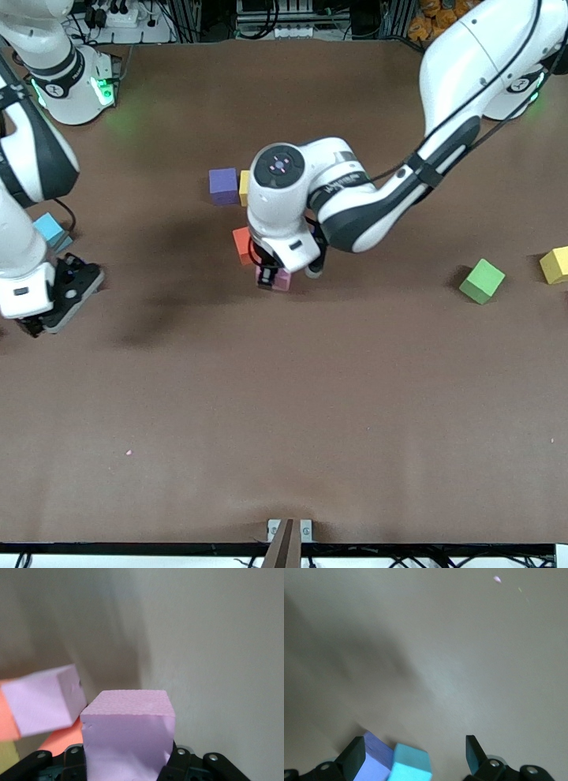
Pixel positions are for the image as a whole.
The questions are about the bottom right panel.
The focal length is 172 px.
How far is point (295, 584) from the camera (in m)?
0.261
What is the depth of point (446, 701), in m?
0.314
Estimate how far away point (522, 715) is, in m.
0.336
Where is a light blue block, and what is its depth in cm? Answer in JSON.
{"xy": [412, 763], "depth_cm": 27.3}
